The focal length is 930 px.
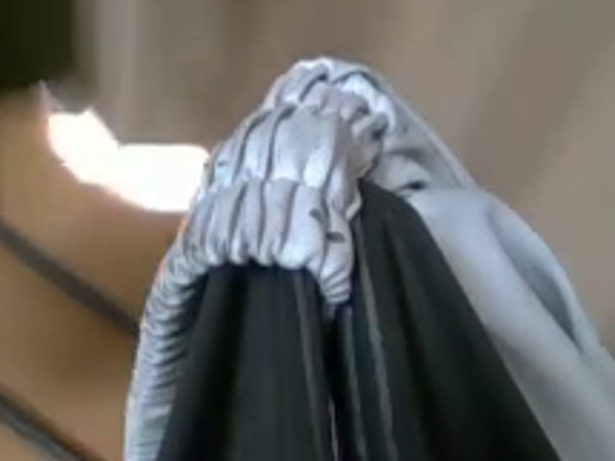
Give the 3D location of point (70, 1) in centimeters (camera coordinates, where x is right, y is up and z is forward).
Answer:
(-17.4, 16.8, 68.5)

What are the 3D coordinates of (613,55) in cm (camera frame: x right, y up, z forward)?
(23.0, 13.1, 71.9)

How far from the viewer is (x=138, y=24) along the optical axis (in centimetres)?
92.7

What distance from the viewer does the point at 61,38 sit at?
70.2 cm

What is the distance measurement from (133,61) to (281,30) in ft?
0.67

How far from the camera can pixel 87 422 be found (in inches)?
36.85

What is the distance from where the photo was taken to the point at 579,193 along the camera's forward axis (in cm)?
82.4

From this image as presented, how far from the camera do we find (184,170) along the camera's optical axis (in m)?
1.06

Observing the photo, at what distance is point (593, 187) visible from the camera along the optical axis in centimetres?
81.1

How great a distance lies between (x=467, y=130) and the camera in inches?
32.71

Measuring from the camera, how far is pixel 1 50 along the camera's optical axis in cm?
67.7

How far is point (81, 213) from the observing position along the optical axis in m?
1.06

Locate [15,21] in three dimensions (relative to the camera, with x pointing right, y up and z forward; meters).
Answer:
(-0.210, 0.150, 0.668)

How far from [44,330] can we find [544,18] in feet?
1.92
